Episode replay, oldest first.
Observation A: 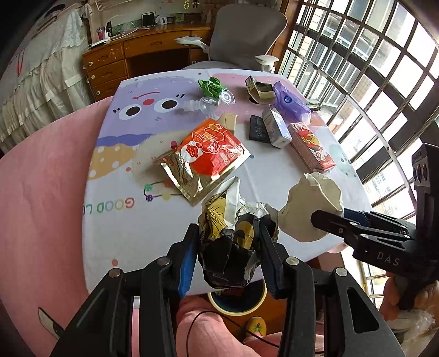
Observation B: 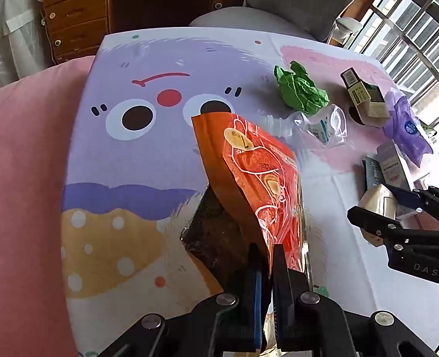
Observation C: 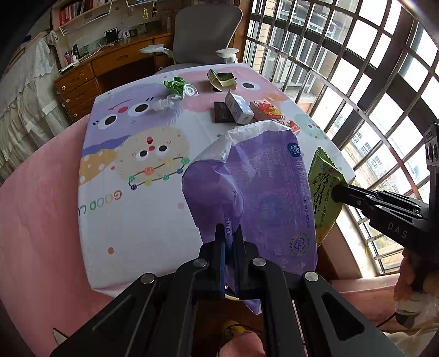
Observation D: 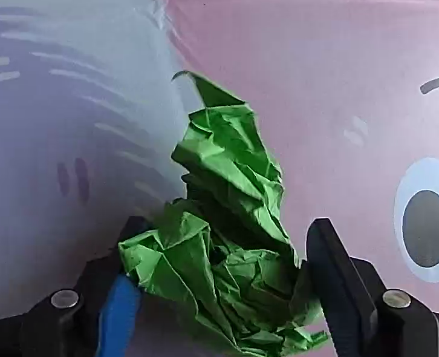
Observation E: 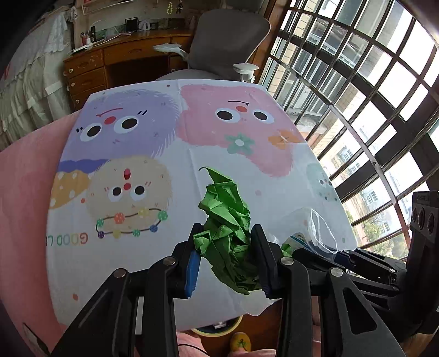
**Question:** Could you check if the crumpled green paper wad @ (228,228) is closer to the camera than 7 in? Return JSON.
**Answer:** {"result": true}

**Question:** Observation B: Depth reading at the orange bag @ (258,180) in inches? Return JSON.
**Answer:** {"result_in": 4.3}

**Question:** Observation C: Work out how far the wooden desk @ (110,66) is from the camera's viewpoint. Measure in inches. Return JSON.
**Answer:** {"result_in": 31.7}

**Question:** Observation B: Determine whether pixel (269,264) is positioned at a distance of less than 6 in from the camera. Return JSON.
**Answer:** {"result": true}

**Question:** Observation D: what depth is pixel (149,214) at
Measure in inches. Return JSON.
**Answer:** {"result_in": 4.6}

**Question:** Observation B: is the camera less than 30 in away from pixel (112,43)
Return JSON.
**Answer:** {"result": true}

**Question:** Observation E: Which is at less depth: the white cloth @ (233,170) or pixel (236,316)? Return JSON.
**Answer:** {"result": "pixel (236,316)"}

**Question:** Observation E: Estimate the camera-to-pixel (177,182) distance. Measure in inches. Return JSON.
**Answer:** {"result_in": 10.2}

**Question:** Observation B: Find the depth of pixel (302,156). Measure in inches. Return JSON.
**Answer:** {"result_in": 11.7}

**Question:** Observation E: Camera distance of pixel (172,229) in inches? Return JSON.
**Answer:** {"result_in": 8.7}

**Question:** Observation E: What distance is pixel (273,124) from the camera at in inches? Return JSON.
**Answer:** {"result_in": 15.6}

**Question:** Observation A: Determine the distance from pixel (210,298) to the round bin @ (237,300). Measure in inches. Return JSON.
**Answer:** {"result_in": 10.2}

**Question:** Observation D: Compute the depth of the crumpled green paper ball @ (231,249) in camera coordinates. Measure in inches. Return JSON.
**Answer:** {"result_in": 3.8}

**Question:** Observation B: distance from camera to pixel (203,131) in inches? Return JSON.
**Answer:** {"result_in": 4.1}

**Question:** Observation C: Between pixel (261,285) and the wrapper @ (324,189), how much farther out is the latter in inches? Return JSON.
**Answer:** {"result_in": 4.0}

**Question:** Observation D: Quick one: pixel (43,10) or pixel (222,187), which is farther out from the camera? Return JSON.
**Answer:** {"result": "pixel (43,10)"}

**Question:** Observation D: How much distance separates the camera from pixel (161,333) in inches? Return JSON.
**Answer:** {"result_in": 4.4}

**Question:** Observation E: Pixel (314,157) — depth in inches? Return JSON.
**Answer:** {"result_in": 14.6}

